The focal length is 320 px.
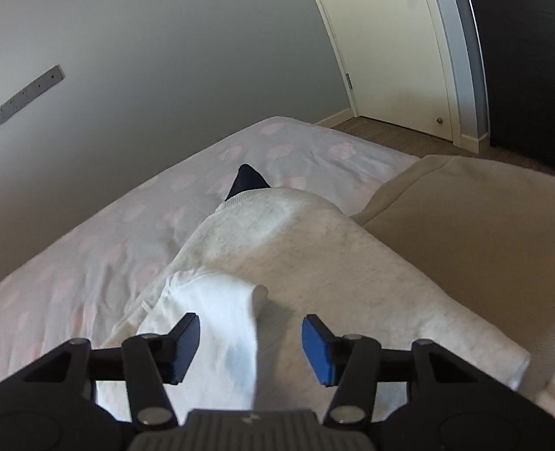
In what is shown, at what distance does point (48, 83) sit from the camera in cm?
121.9

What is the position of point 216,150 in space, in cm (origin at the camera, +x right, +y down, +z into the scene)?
(-17.4, -21.7, 92.5)

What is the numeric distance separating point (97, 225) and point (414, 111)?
62.95 inches

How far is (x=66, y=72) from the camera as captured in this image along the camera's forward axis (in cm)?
124.4

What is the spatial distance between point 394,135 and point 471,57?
0.716 meters

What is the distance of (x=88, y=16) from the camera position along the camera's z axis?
117.9cm

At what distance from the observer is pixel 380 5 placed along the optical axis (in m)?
1.303

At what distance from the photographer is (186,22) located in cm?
140.7

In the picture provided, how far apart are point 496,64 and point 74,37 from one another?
1921 millimetres

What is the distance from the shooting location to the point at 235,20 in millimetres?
1509

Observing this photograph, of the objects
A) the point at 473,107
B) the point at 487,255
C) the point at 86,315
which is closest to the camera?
the point at 487,255

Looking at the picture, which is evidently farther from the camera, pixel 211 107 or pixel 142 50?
pixel 211 107

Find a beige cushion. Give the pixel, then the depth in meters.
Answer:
[477,219], 0.303 meters

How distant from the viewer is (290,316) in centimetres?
20.6

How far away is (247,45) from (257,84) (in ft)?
0.756

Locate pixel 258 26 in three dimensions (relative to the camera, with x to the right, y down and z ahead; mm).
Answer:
(-84, -1089, 1570)

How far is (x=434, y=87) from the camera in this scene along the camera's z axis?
138.4cm

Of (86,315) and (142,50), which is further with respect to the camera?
(142,50)
